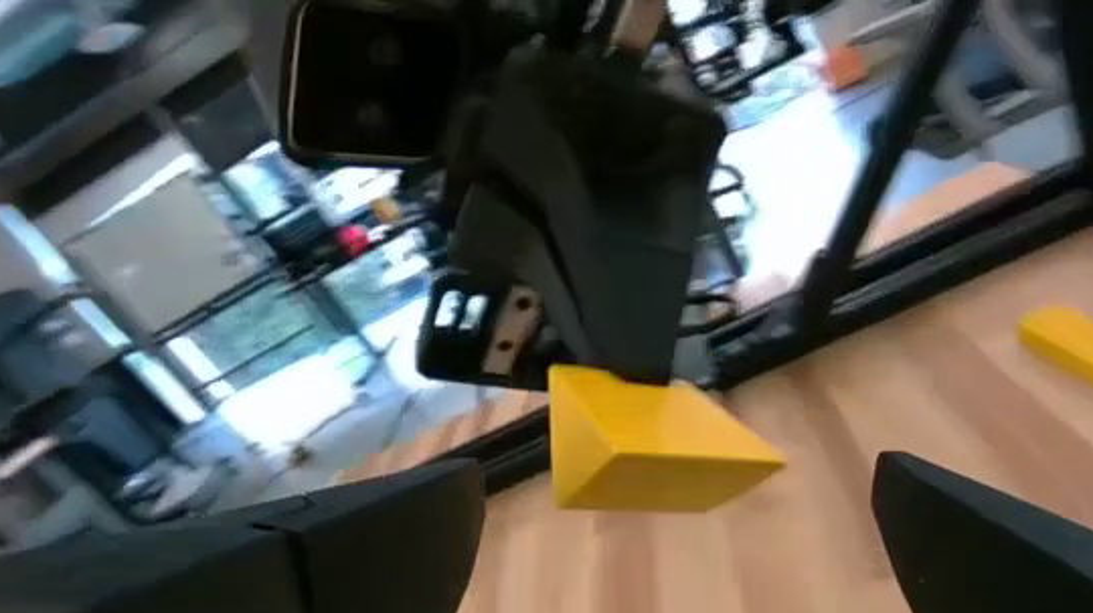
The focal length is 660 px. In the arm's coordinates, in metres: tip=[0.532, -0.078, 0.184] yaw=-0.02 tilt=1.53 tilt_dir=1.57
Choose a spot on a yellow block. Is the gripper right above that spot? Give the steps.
Yellow block: pixel (650, 446)
Spot straight below the gripper: (676, 484)
Error right in the image ≈ 0.000 m
Error up in the image ≈ -0.002 m
Image right, in the arm's axes = (cos(yaw), sin(yaw)) = (cos(-0.02), sin(-0.02)) = (1.000, -0.020)
Image up, in the arm's axes = (-sin(yaw), cos(yaw)) = (0.020, 1.000)
Move = error right * image right + error up * image up = 0.000 * (1.000, -0.020) + (-0.002) * (0.020, 1.000) = (0.000, -0.002) m
Target = tip + move = (0.532, -0.078) + (0.000, -0.002) = (0.532, -0.080) m
Distance to move = sqrt(0.000^2 + (-0.002)^2) = 0.002 m
Lined up (within 0.02 m)? 0.002 < 0.02, so yes
